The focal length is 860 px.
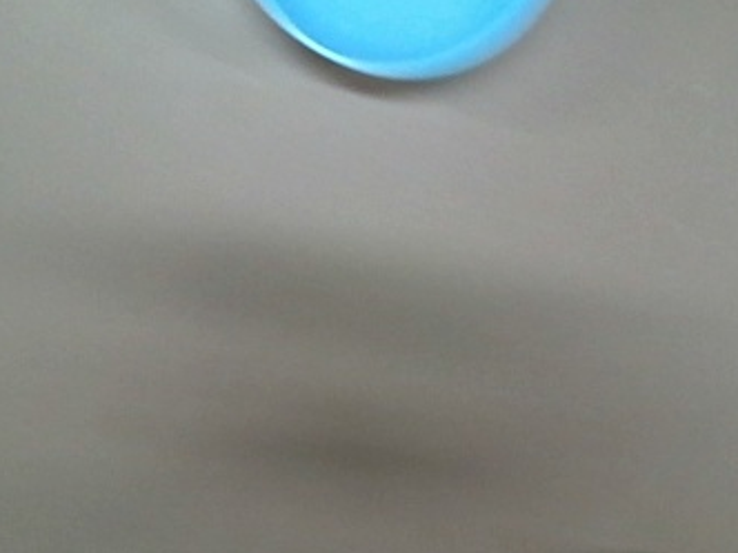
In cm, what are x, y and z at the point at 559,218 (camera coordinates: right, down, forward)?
(9.4, -2.8, 42.7)

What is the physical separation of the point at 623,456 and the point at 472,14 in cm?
23.9

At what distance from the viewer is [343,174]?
41.7 centimetres

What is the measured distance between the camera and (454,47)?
1.212ft

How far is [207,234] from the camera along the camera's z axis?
1.364 ft

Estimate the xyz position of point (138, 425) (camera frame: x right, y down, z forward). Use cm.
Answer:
(-11.6, 7.5, 43.0)

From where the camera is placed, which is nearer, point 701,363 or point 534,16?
point 534,16

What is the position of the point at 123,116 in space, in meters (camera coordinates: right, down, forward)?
(-0.114, -0.074, 0.403)

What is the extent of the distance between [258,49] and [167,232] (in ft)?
0.313

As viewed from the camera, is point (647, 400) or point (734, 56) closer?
point (734, 56)

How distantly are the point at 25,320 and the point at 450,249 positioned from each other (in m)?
0.209

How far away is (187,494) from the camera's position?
438 millimetres

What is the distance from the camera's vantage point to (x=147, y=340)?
1.386ft

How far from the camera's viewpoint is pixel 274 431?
43.6 centimetres

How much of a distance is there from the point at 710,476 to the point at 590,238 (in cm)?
14.9

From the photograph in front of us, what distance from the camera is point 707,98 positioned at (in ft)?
1.385

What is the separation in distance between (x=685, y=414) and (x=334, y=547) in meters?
0.199

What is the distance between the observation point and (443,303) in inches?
16.96

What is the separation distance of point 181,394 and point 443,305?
138 mm

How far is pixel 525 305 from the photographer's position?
434 mm

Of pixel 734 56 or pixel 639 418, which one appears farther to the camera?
pixel 639 418
